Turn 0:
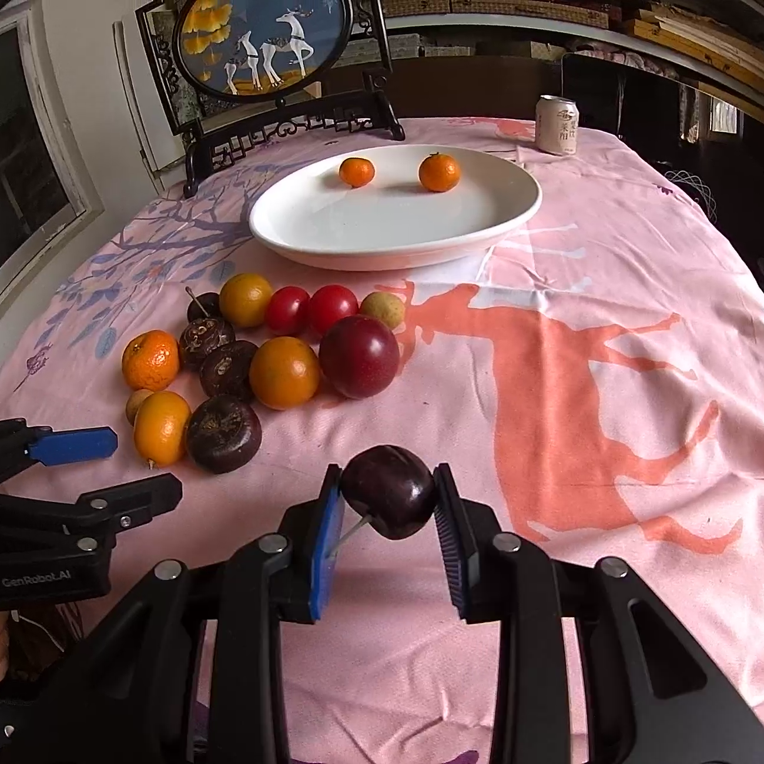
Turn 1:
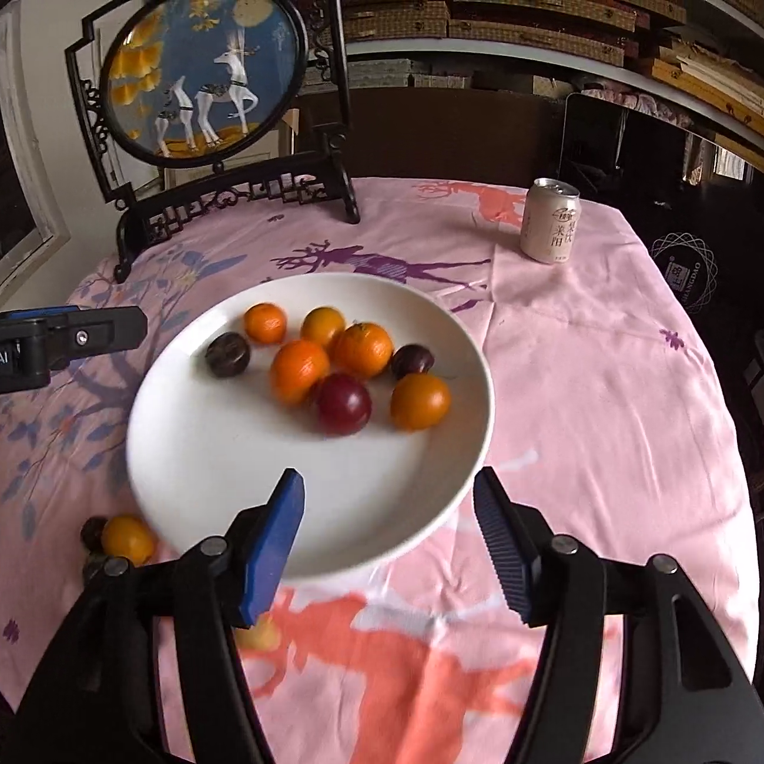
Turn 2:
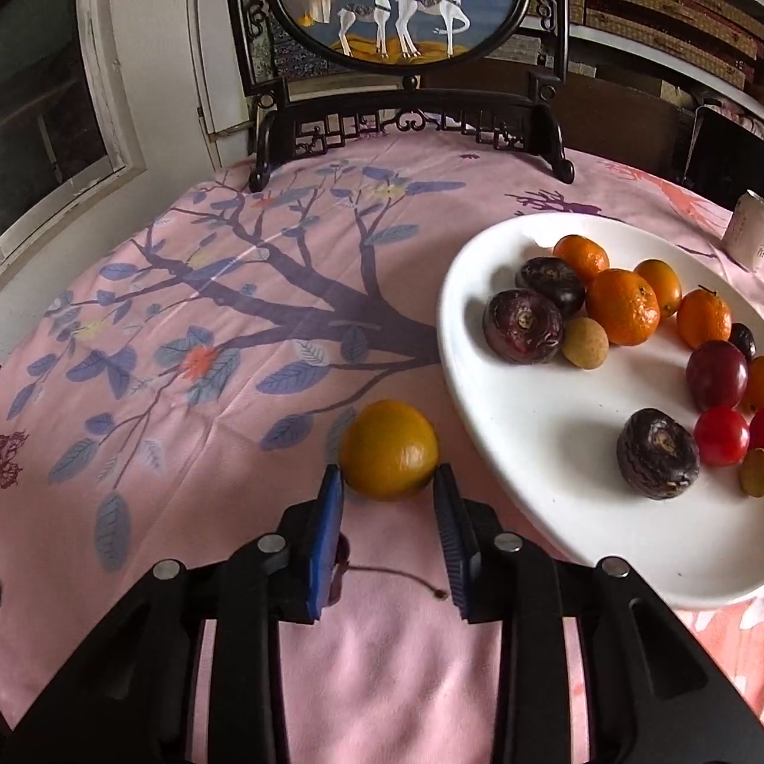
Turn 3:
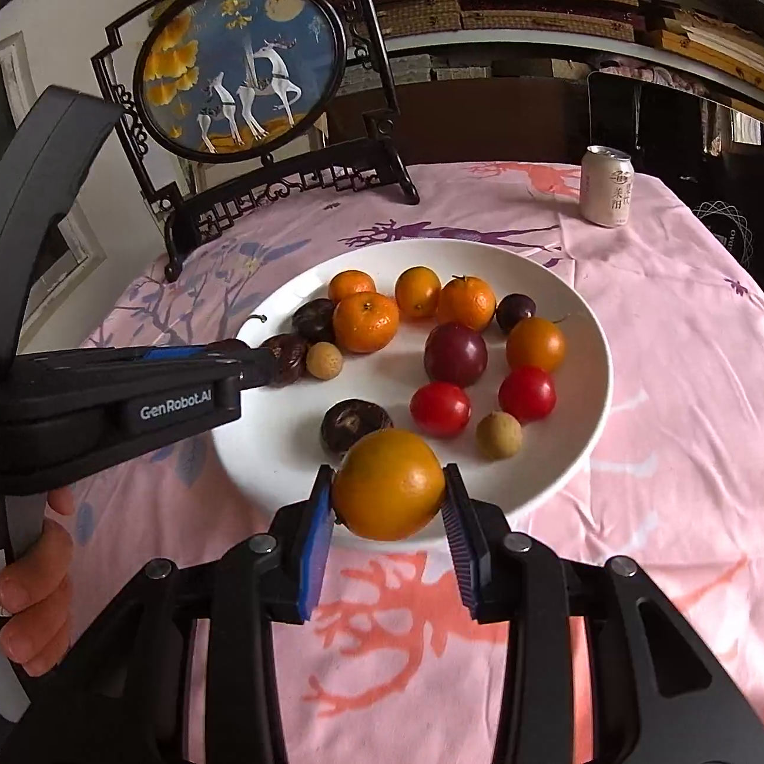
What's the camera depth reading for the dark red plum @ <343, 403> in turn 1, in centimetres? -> 21.4
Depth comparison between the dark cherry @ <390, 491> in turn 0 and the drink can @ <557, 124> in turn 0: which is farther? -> drink can
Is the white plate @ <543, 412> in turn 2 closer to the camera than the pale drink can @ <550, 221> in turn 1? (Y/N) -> Y.
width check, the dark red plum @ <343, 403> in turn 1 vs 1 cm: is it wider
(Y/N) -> Y.
